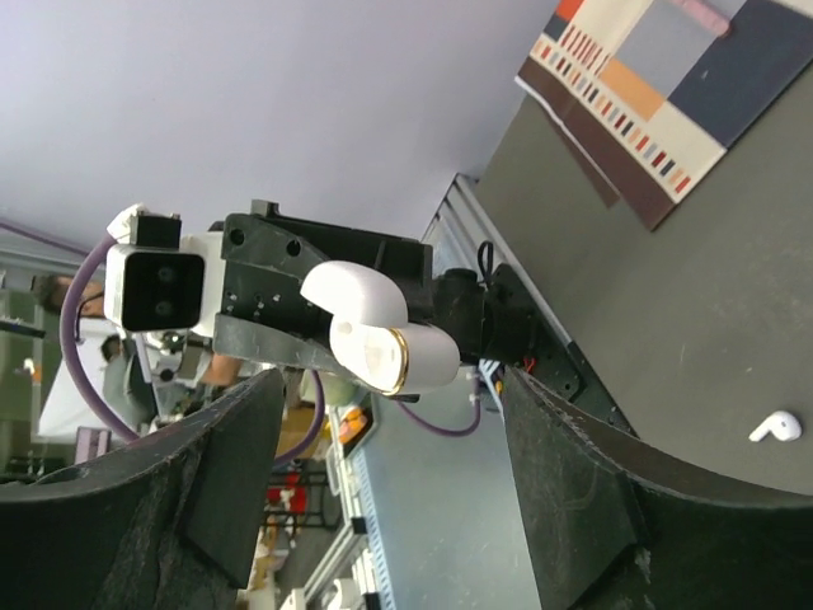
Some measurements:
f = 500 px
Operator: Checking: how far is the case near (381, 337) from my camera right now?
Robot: roughly 16.0 cm
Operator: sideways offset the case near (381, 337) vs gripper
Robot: left 0.4 cm
